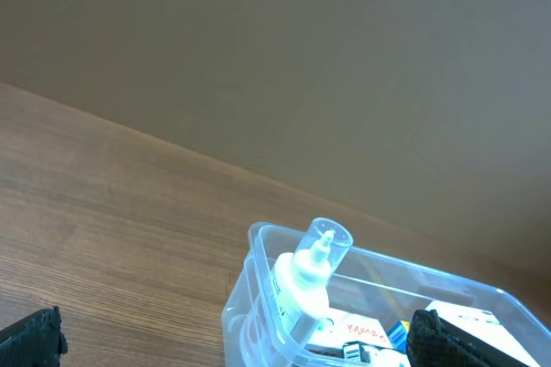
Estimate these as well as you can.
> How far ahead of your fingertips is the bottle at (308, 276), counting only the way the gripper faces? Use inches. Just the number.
4.8
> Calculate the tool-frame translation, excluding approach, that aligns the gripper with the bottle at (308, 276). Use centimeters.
4.9 right / 7.9 down
